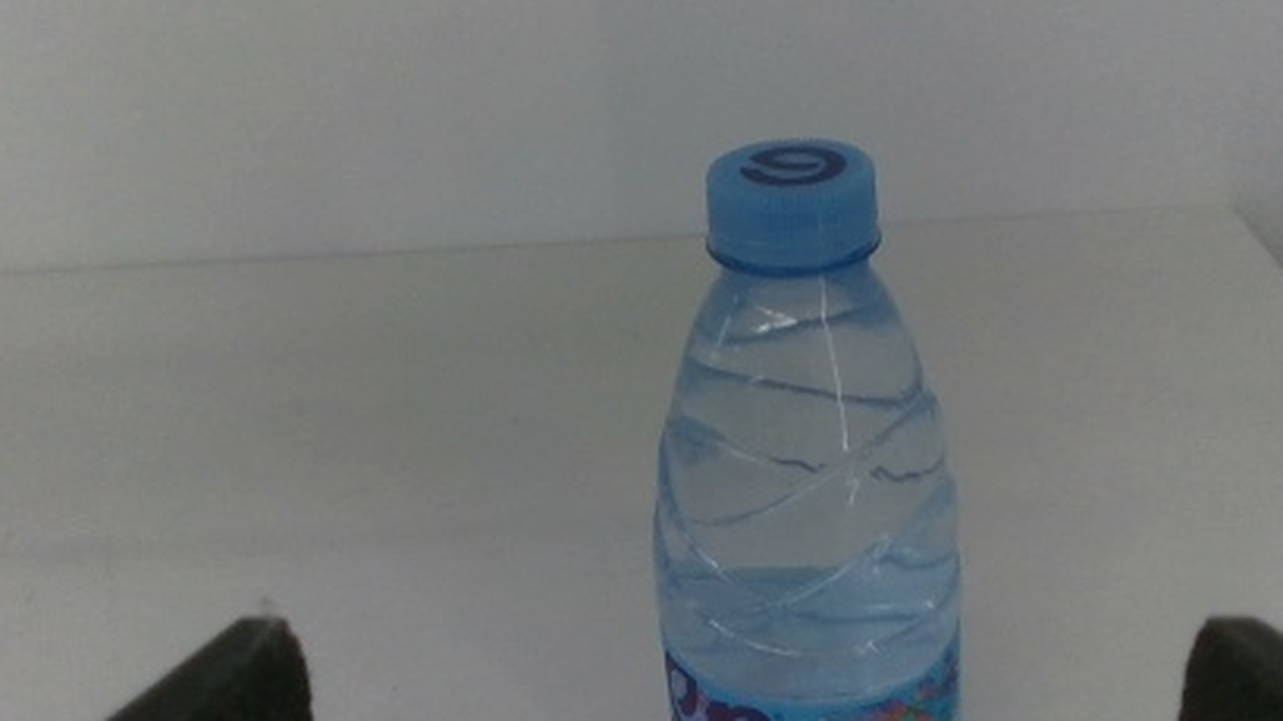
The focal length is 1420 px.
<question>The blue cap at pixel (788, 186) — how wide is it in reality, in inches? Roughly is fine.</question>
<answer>1 inch</answer>
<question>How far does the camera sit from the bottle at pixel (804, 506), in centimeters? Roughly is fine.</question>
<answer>27 centimeters</answer>
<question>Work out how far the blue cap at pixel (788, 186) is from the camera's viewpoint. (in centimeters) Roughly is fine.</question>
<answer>25 centimeters</answer>
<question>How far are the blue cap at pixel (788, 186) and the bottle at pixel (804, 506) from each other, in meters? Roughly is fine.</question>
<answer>0.06 meters</answer>
